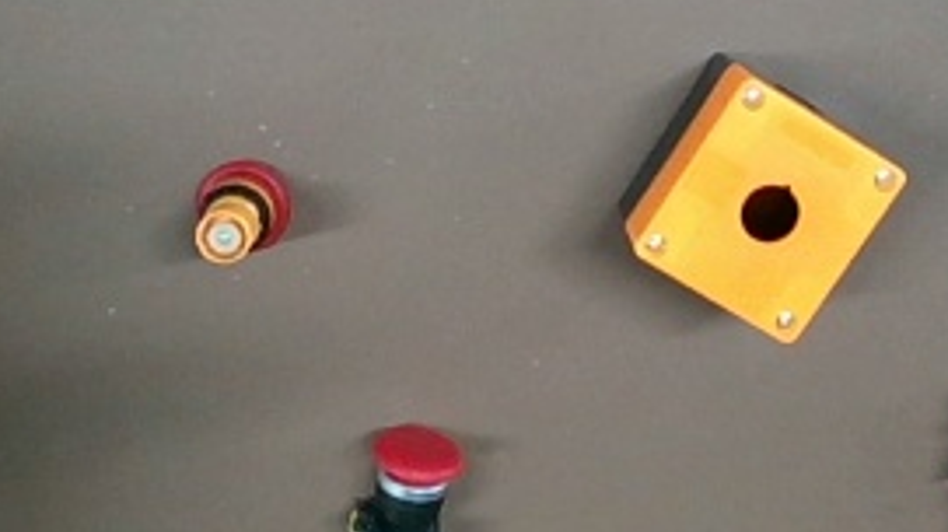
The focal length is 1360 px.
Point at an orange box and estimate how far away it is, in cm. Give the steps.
Pixel: (757, 197)
Endpoints: (701, 293), (814, 112)
Size in the image = sqrt((814 - 701)^2 + (293 - 112)^2) = 213 px
Physical size ≈ 7.7 cm
Depth = focal length * physical size / size in the image = 1360 * 7.7 / 213 = 49.2 cm
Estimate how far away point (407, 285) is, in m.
0.561
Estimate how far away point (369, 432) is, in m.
0.575
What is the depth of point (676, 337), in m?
0.567
